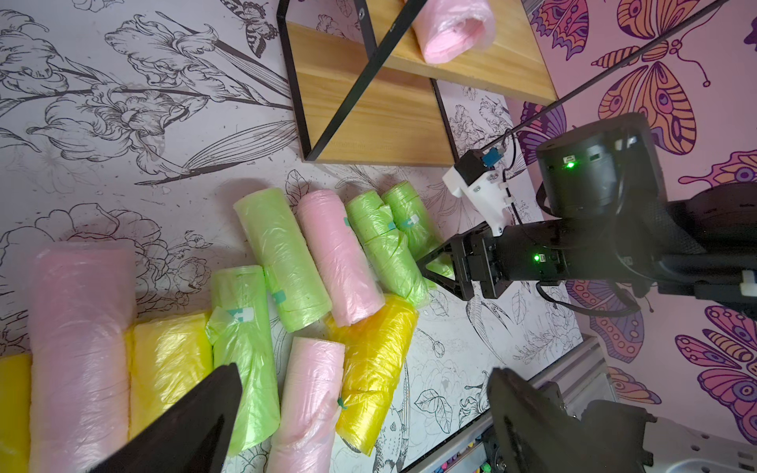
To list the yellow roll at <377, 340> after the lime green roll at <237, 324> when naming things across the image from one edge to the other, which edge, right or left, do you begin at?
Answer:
Left.
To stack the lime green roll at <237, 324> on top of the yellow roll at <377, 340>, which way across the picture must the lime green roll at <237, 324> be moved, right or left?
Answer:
Right.
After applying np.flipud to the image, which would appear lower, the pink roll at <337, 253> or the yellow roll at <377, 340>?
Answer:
The pink roll.
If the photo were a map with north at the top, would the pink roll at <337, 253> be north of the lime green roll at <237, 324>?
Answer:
Yes.
